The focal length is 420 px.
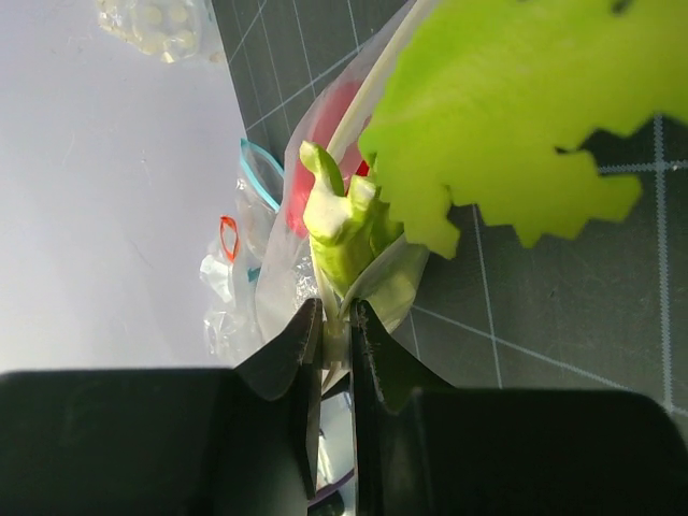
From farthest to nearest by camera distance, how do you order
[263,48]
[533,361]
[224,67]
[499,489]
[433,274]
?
[224,67] > [263,48] > [433,274] > [533,361] > [499,489]

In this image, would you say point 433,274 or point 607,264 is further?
point 433,274

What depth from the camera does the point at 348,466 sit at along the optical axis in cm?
75.1

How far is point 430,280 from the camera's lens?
1.090 feet

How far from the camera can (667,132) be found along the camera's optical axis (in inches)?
6.11

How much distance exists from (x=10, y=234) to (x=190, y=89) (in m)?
0.363

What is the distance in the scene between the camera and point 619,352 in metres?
0.200

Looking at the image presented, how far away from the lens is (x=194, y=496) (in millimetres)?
32

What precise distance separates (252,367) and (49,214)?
2.411ft

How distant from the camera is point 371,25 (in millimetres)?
302

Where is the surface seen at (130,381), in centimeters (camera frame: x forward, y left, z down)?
(3.4, 1.7, 1.0)

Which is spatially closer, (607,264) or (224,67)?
(607,264)

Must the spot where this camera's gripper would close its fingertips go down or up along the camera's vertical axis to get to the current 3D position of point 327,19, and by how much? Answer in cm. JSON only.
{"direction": "up", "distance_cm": 22.0}

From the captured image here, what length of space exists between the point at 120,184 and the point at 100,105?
0.411 feet

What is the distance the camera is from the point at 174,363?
0.768 m

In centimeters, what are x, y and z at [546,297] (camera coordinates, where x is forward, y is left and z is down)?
(23.1, -11.1, 2.2)

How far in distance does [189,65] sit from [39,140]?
0.262m

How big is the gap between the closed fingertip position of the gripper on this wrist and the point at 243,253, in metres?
0.412

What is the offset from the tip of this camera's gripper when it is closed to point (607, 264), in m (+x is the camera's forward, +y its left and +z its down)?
(0.043, -0.124, -0.015)

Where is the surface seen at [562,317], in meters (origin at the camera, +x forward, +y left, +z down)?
(0.225, -0.117, 0.032)

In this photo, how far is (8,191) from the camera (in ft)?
2.072

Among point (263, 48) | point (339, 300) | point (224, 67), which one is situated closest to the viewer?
point (339, 300)

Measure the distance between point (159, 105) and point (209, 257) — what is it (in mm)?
295

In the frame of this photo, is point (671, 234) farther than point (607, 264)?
No

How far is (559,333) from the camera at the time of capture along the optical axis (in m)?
0.230

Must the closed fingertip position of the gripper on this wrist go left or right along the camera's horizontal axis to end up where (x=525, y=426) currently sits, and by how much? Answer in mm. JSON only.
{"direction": "right", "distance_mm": 16}
